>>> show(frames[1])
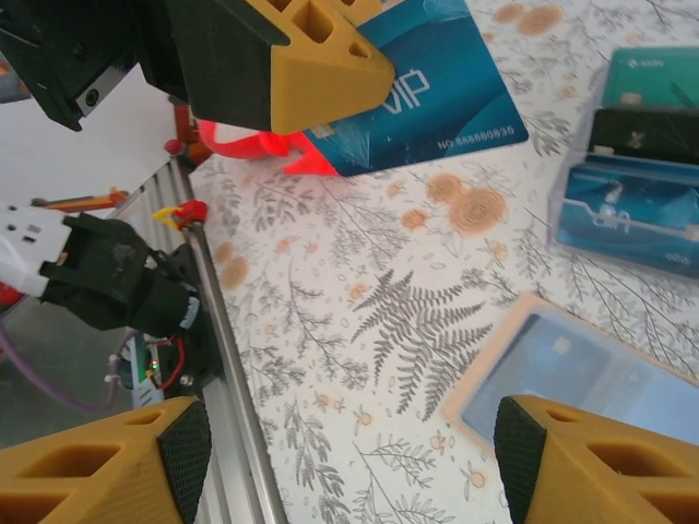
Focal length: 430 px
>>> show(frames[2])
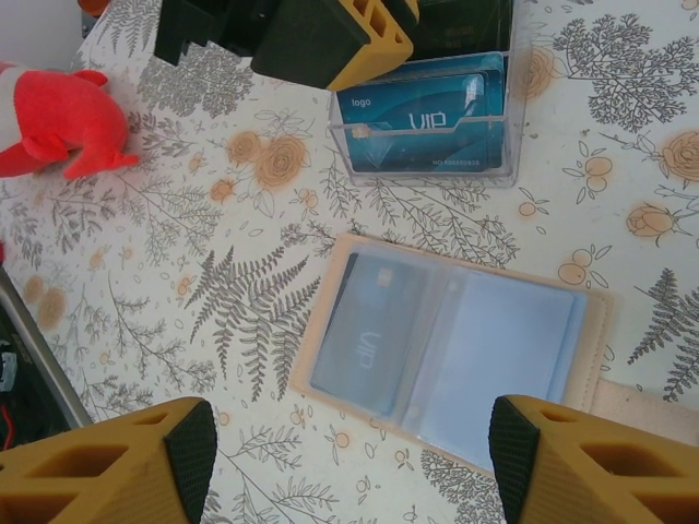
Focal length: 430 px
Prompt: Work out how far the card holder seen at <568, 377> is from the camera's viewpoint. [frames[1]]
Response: 26.1 cm or so.

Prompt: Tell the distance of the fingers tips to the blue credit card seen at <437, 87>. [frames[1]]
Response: 9.9 cm away.

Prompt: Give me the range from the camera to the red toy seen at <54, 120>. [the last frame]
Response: About 38.7 cm from the camera.

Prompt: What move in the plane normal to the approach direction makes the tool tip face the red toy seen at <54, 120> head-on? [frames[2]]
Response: It needs 27.0 cm left and 1.5 cm up.

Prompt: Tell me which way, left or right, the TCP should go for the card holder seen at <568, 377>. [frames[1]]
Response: Right, as far as I can tell.

